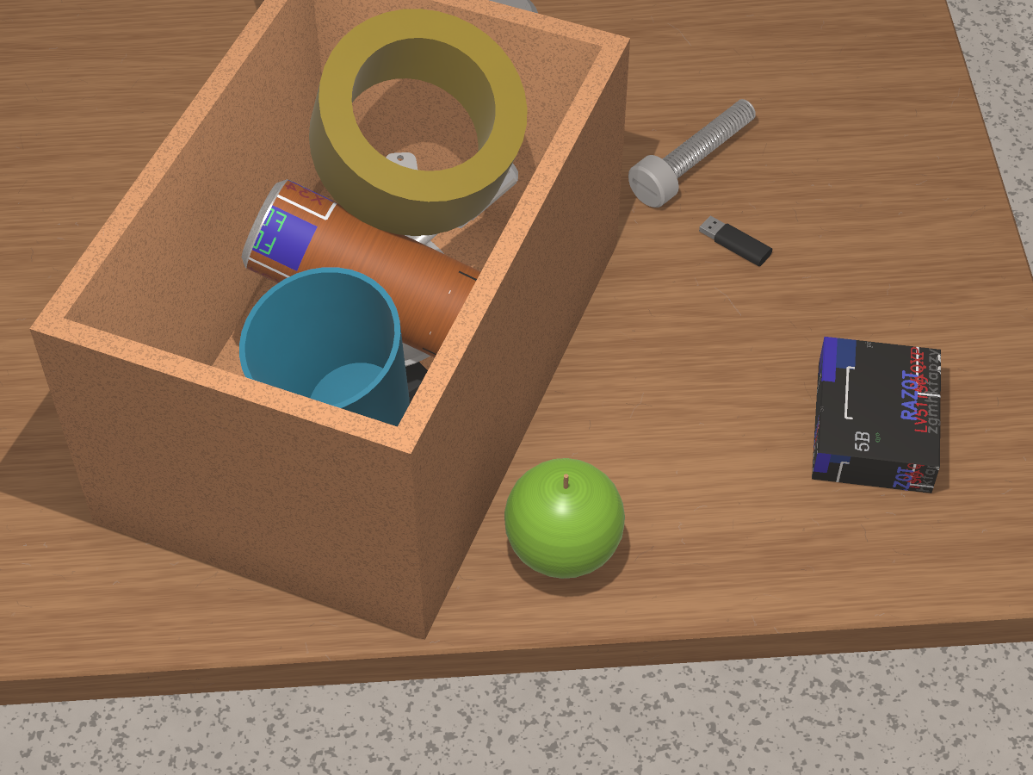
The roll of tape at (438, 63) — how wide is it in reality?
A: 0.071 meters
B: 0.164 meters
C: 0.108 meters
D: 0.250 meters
C
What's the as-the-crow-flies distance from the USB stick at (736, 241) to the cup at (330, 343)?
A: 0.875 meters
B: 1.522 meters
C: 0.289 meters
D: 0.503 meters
C
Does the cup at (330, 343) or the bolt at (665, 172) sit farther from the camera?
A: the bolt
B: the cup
A
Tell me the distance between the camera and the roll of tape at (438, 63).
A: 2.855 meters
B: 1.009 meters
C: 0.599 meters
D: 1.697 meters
B
